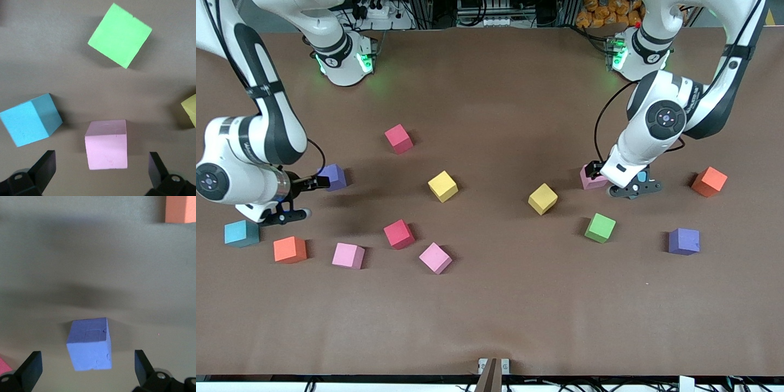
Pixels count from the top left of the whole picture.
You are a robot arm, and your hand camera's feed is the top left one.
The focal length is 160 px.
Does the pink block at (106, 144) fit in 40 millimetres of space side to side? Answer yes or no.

no

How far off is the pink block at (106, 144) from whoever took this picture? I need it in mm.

239

